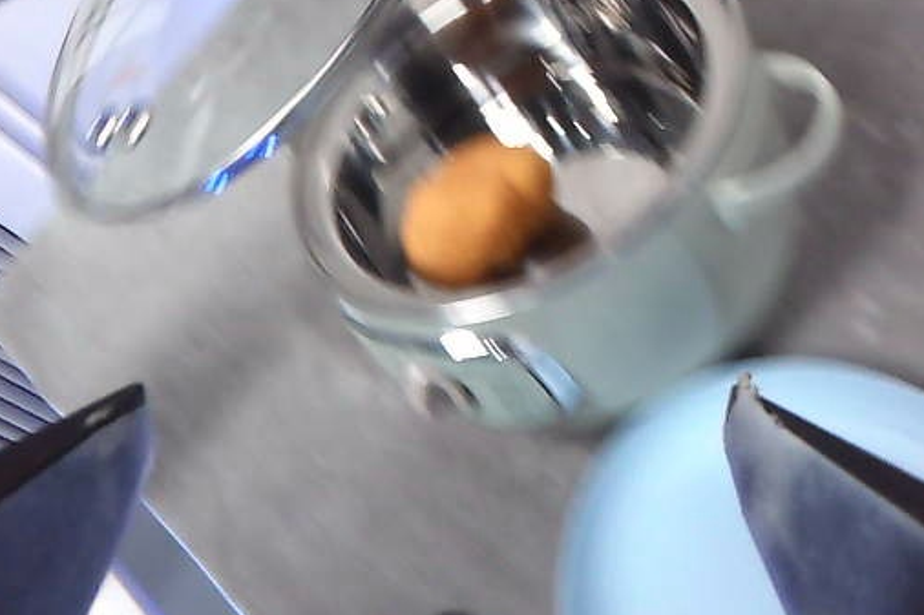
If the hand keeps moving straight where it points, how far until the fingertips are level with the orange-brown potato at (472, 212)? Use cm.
27.9 centimeters
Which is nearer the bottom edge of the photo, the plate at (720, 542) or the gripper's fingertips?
the plate at (720, 542)
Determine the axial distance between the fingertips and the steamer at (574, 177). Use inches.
14.6 inches
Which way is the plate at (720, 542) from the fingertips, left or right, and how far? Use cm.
12.5 centimeters right
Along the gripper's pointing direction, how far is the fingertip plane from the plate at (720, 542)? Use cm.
18.2 centimeters
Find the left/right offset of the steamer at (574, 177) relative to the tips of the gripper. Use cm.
8.2 centimeters right
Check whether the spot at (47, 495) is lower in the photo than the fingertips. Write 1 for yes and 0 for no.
1
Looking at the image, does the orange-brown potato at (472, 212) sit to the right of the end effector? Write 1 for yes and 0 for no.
1
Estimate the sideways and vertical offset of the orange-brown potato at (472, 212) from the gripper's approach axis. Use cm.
1.6 centimeters right; 6.2 centimeters down
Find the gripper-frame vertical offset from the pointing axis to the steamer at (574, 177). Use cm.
7.0 centimeters down
